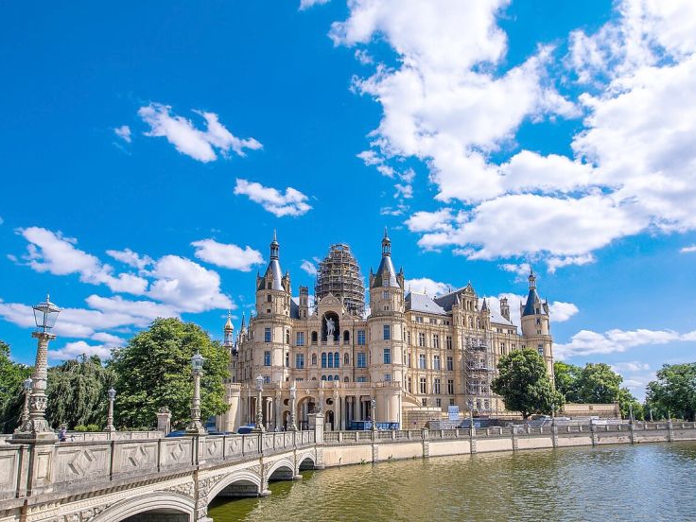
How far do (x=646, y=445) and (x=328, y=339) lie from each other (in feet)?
133

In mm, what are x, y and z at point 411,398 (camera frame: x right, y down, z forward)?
(8613, 18571, 77561)

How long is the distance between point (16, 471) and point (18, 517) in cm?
81

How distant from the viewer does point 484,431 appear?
58.2 meters

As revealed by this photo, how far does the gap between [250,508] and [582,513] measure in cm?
1483

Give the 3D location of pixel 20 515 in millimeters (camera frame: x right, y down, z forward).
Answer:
(-5833, 4556, 10586)

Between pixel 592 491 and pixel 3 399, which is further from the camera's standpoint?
pixel 3 399

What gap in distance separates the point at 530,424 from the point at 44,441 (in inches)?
2483

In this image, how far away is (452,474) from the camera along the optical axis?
39.0 meters

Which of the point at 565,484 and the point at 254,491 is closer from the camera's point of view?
the point at 254,491

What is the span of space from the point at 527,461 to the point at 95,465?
139 ft

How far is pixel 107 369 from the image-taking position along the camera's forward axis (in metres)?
54.2

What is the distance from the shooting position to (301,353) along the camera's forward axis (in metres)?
79.4

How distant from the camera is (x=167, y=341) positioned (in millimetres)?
46794

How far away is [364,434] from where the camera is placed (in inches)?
1845

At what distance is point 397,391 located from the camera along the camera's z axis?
73219 mm

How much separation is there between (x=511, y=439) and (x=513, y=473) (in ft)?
67.8

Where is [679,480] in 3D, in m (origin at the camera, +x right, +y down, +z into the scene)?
(20.64, 13.73, 35.24)

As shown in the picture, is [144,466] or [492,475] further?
[492,475]

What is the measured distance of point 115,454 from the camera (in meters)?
13.8

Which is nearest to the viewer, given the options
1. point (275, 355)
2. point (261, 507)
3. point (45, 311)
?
point (45, 311)

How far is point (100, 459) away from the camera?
43.4 ft

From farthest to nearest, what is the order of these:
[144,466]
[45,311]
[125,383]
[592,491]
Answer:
1. [125,383]
2. [592,491]
3. [144,466]
4. [45,311]
